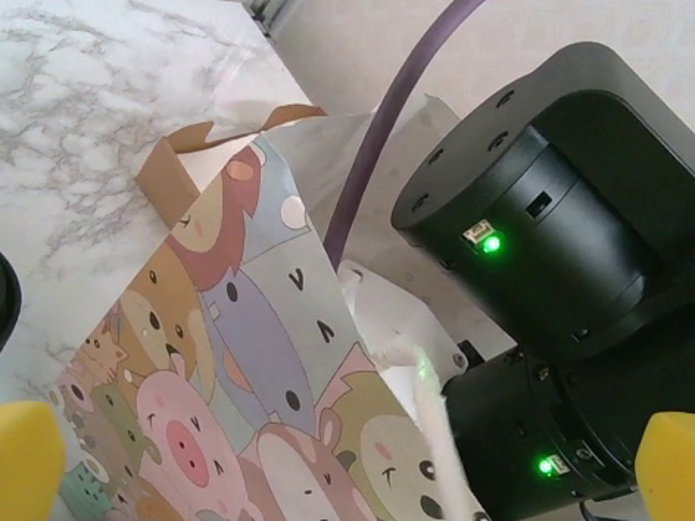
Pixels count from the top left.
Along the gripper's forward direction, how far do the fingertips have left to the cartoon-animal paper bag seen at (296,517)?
49 millimeters
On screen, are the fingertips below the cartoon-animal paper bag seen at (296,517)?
No
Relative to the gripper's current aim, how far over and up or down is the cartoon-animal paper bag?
Left 17 millimeters, then down 88 millimeters
